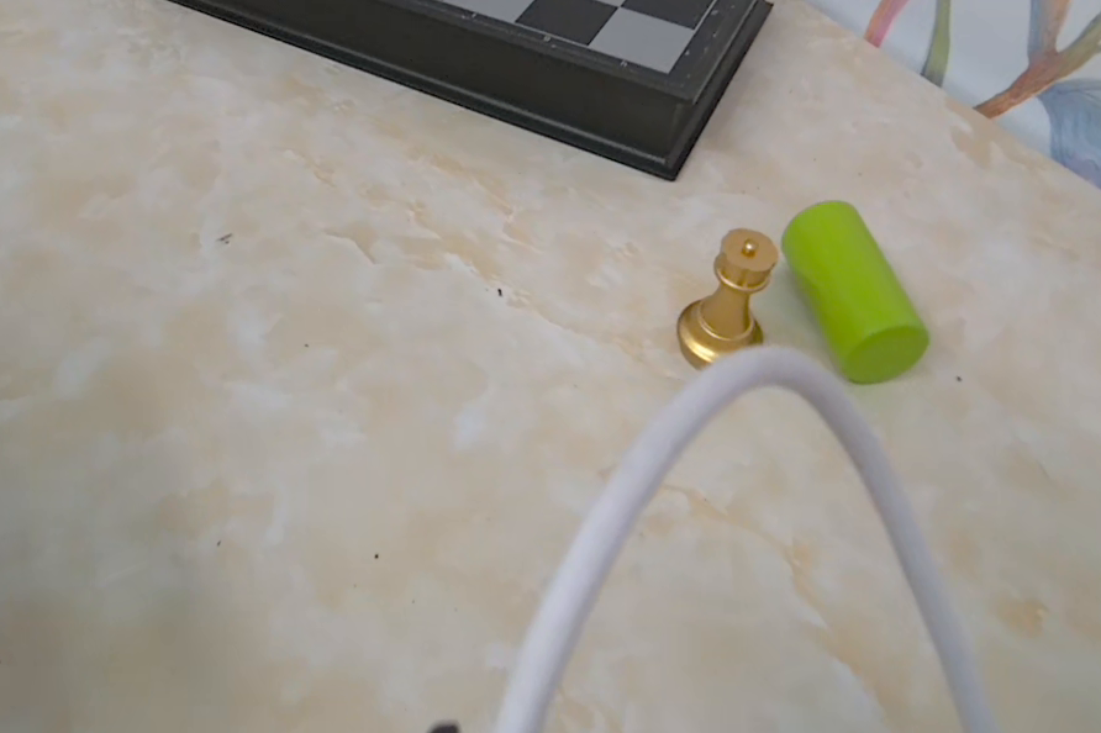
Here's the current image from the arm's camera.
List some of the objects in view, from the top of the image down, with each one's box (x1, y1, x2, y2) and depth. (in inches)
- green cylinder: [783, 201, 928, 384]; 10.6 in
- gold chess piece: [676, 228, 779, 369]; 11.2 in

